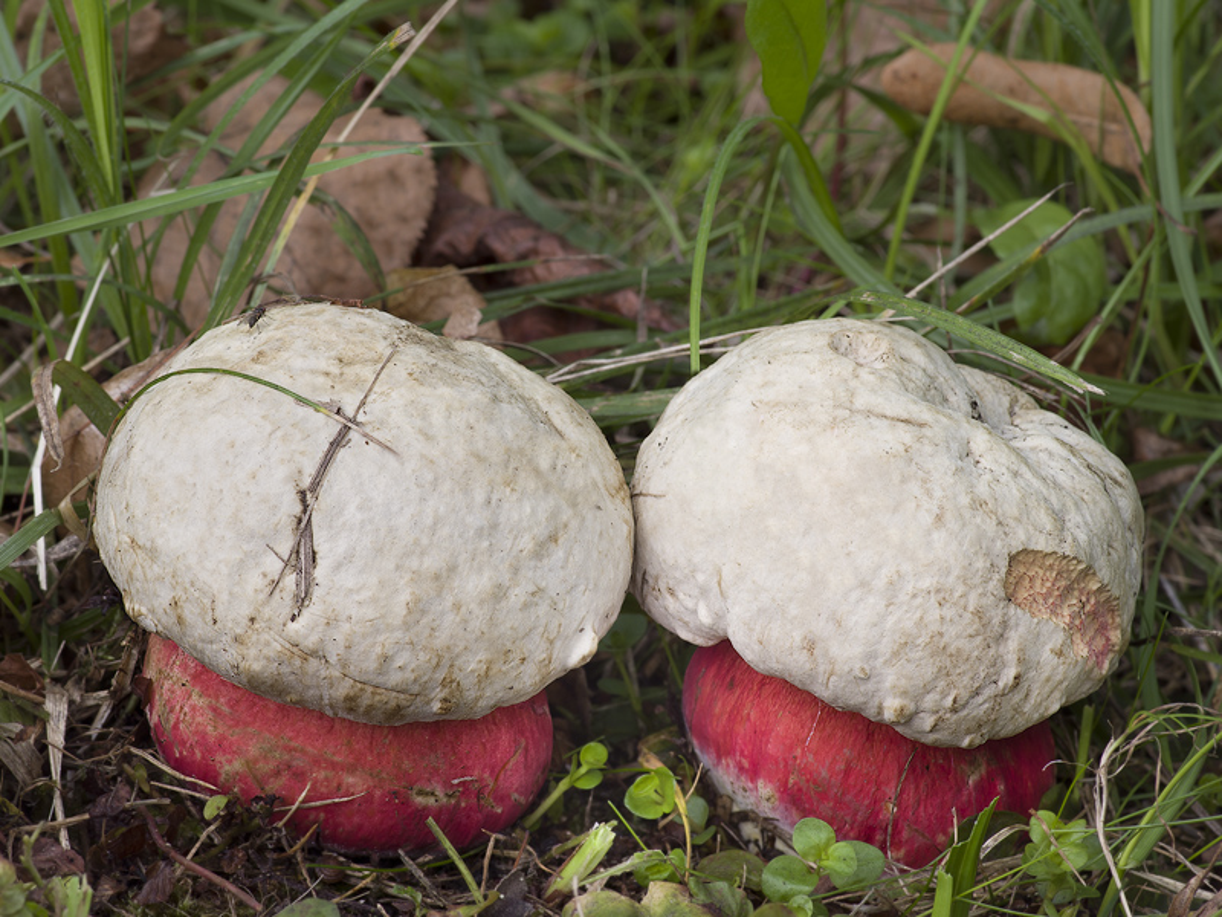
* **depth reading for the mushroom at 361,570:** 29.2 cm
* **camera range to point 390,564:** 29.3 cm
* **camera-to-thin dry stick at 313,491 distance:** 29.4 cm
* **estimated depth of the bolete mushroom at 879,576:** 30.3 cm
* **distance the bolete mushroom at 879,576 to the mushroom at 361,570:** 11.3 cm
